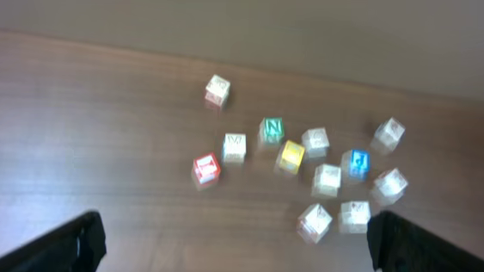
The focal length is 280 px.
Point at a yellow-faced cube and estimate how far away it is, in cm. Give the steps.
Location: (291, 157)
Edges: (281, 153), (301, 160)
Apparent size = sqrt((301 - 281)**2 + (160 - 153)**2) = 21 px
Real size ~ 3.2 cm
Depth = focal length * real size / apparent size = 280 * 3.2 / 21 = 42.7 cm
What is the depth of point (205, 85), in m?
0.471
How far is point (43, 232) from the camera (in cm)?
35.1
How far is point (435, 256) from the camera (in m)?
0.066
